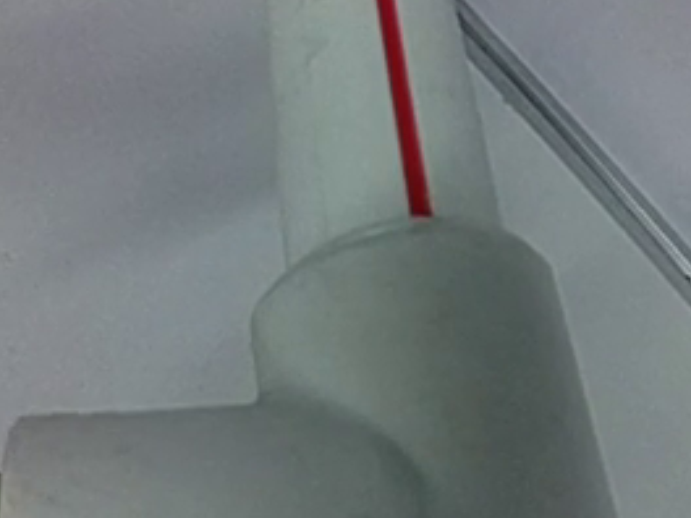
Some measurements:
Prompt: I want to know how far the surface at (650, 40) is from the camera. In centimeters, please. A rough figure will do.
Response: 56 centimeters

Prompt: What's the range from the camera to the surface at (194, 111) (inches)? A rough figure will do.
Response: 22 inches

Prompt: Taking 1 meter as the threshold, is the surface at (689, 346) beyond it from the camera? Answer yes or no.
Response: no

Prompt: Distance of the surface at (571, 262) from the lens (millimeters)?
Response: 567 millimeters

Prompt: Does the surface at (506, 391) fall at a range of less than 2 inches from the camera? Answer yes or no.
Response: no

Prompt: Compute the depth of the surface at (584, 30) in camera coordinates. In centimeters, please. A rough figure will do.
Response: 60 centimeters

